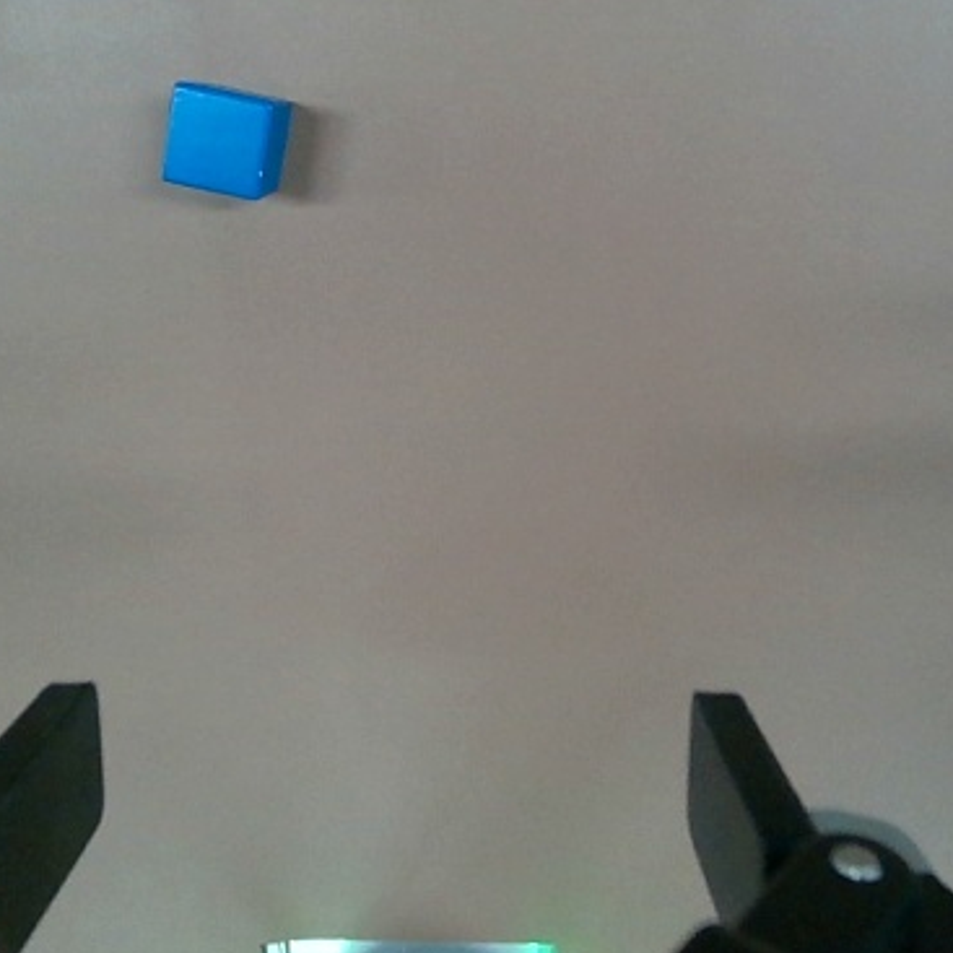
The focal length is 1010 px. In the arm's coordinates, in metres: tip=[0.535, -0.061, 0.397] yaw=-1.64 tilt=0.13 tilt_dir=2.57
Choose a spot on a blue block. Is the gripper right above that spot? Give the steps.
Blue block: at (224, 136)
Where the gripper would land: (488, 294)
Gap right in the image ≈ -0.126 m
Gap up in the image ≈ 0.087 m
Image right, in the arm's axes = (cos(yaw), sin(yaw)) = (cos(-1.64), sin(-1.64)) = (-0.069, -0.998)
Image up, in the arm's axes = (-sin(yaw), cos(yaw)) = (0.998, -0.069)
Move = gap right * image right + gap up * image up = -0.126 * (-0.069, -0.998) + 0.087 * (0.998, -0.069) = (0.096, 0.120) m
Target = tip + move = (0.535, -0.061) + (0.096, 0.120) = (0.631, 0.059) m
Distance to move = sqrt(0.096^2 + 0.120^2) = 0.154 m
Lined up (within 0.02 m)? 0.154 >= 0.02, so no
